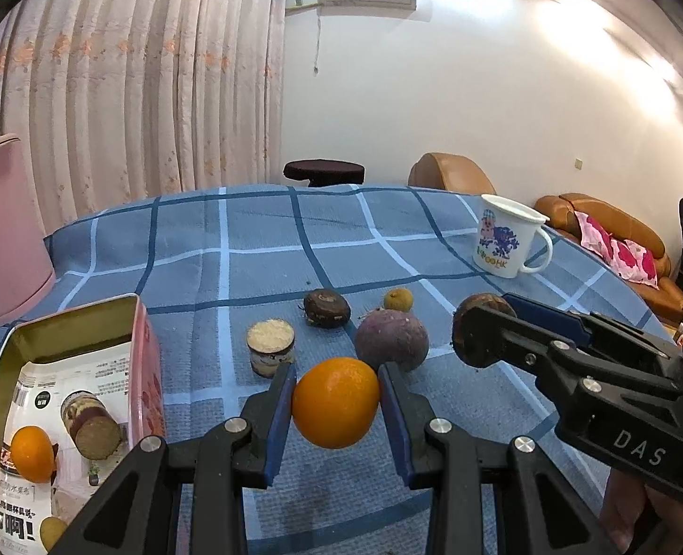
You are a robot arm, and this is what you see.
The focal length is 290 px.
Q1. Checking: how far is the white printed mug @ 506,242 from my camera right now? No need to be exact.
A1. 13 inches

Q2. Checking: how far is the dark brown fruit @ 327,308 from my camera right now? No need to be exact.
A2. 9 inches

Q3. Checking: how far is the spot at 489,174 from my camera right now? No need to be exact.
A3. 88 inches

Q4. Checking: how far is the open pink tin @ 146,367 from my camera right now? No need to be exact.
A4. 6 inches

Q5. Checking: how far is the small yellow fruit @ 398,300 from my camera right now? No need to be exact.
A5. 10 inches

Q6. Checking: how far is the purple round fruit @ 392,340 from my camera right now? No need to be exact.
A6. 7 inches

